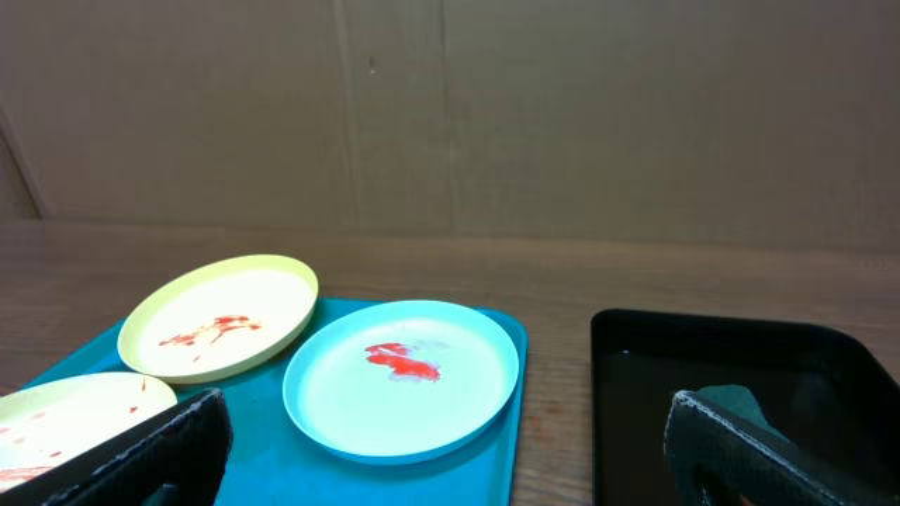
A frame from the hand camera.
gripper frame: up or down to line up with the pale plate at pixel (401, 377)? down
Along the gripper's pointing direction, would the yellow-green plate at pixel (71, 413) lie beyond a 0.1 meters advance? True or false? true
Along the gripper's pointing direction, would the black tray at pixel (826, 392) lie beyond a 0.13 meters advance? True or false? true
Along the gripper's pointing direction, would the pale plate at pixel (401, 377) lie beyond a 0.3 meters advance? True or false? false
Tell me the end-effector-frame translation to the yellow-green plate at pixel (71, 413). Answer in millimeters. left by 300 millimeters, down by 196 millimeters and forward by 199 millimeters
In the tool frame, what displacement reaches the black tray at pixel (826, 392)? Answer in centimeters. right by 27.9 centimeters, down by 16.2 centimeters and forward by 19.0 centimeters
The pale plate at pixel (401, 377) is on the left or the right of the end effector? left
